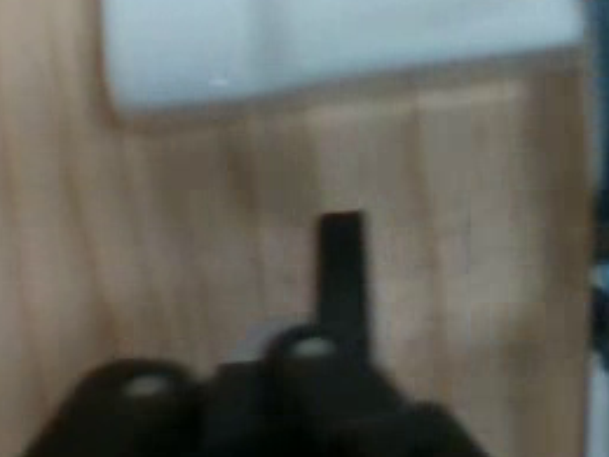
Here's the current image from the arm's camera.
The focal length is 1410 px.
Query: The surface at (584, 387) to the surface at (378, 174), how far? Measure in centimetres. A rough figure will do.
Result: around 5 centimetres
Query: I'd like the distance from the camera to the surface at (371, 17). Measure in centimetres. A rough figure will do.
Result: around 21 centimetres
Query: Report the depth value at the surface at (293, 420). Measure in centimetres. A rough figure will do.
Result: around 14 centimetres
Query: What's the camera depth reading for the surface at (244, 455)? Measure in centimetres. A rough figure will do.
Result: around 14 centimetres
Query: Estimate depth: the surface at (378, 174). Measure in centimetres. A rough figure will do.
Result: around 23 centimetres
